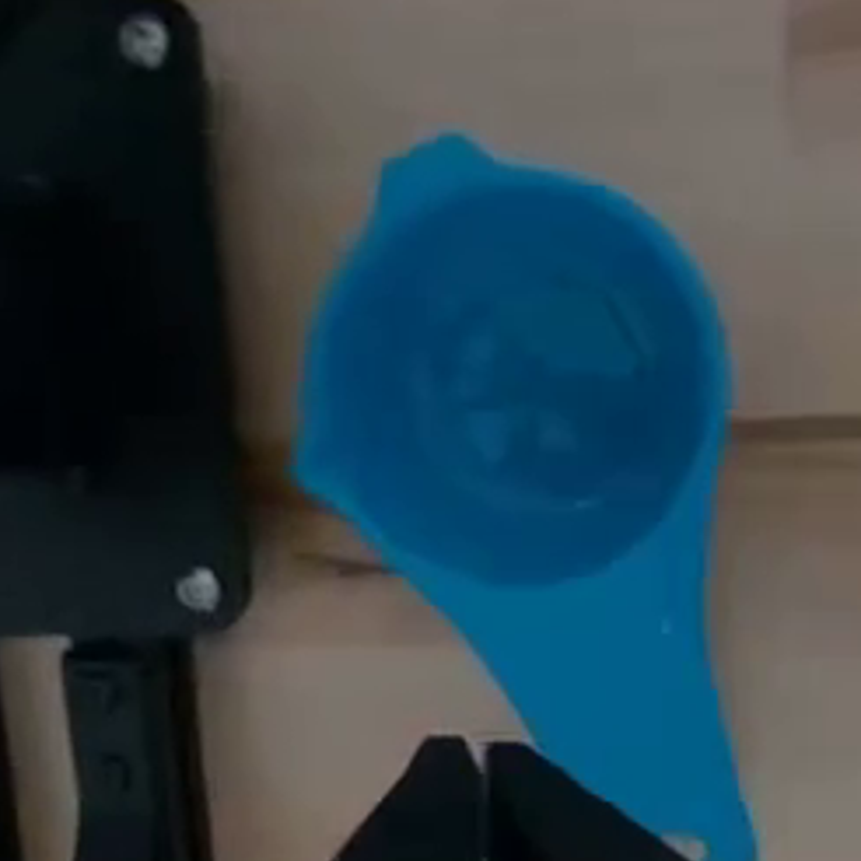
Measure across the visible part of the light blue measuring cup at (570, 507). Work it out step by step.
True size ≈ 6.3 cm
Edges: (351, 522), (711, 499)
Apparent size = √((711 - 351)² + (522 - 499)²) = 361 px
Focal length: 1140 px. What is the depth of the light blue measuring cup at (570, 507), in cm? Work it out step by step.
Depth = focal length · true size / apparent size = 1140 · 6.3 / 361 = 19.9 cm
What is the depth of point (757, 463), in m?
0.225
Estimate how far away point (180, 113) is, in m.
0.219
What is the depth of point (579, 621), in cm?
19.8
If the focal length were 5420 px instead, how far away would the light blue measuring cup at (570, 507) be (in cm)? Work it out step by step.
Depth = focal length · true size / apparent size = 5420 · 6.3 / 361 = 94.6 cm
